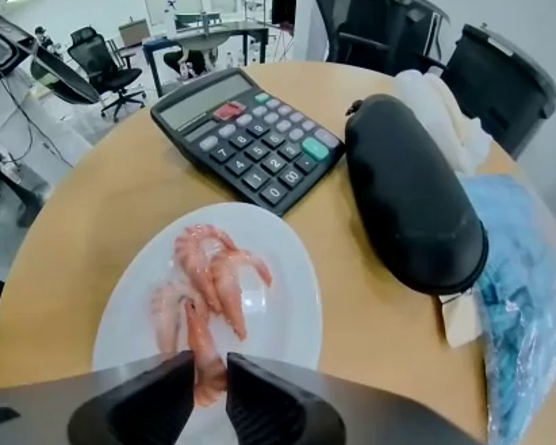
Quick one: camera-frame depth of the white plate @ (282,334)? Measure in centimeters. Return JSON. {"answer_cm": 10.7}
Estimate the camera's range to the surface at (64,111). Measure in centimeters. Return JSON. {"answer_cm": 169.3}
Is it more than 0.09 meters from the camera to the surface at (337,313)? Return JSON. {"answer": true}
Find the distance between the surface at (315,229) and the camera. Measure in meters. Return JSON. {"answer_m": 0.159}
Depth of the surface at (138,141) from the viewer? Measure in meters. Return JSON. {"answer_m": 0.188}
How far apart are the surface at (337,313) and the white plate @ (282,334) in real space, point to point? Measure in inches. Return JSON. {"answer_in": 1.7}
